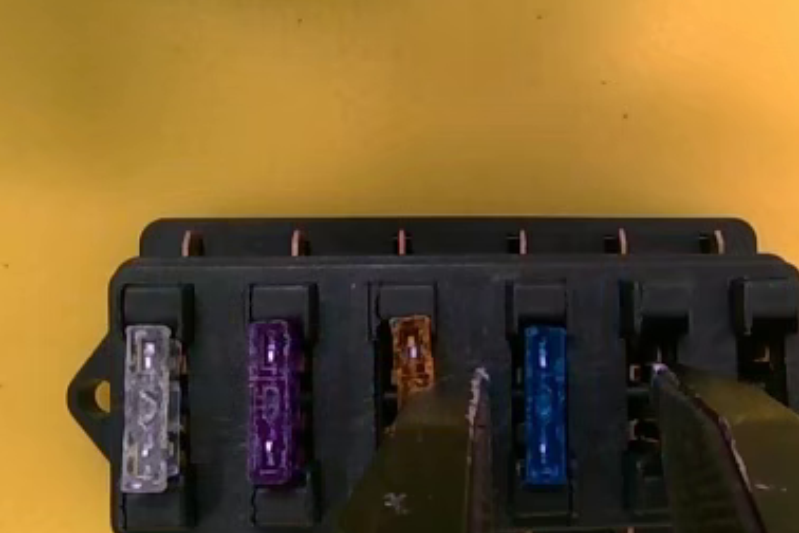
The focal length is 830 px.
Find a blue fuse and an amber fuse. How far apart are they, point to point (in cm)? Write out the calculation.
Blue fuse: pixel (544, 405), depth ≈ 11.1 cm
Amber fuse: pixel (409, 354), depth ≈ 11.0 cm
Offset in the image plane ≈ 1.9 cm
Depth offset = 11.1 - 11.0 = 0.1 cm
Straight-line distance = √(offset in the image plane² + depth offset²) = √(1.9² + 0.1²) = 1.9 cm
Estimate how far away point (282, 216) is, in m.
0.130
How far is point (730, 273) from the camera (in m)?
0.115
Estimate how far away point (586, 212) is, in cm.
13.8
